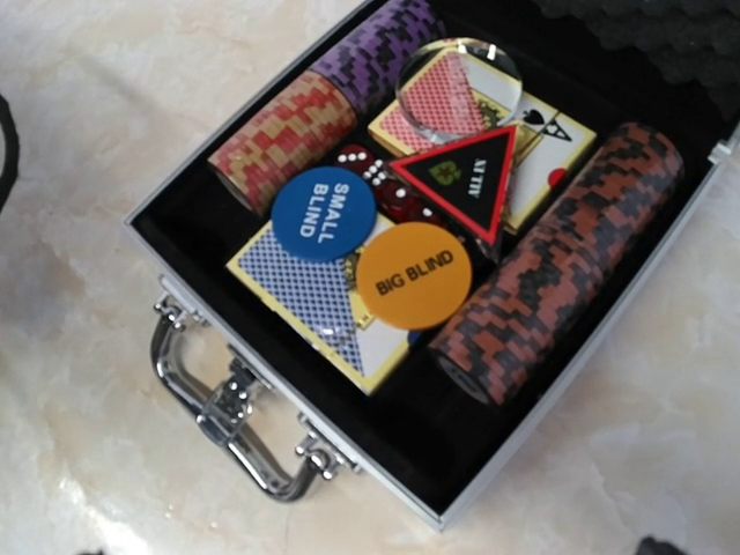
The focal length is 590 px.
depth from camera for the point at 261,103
The camera is 29.5cm from the point at 261,103.
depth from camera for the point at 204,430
The camera is 25.1cm from the point at 204,430.
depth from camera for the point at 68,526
The camera is 25.4cm from the point at 68,526.
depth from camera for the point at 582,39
The camera is 26.2cm from the point at 582,39.
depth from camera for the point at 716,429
The camera is 23.0cm from the point at 716,429.
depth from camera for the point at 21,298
The camera is 30.8cm from the point at 21,298.
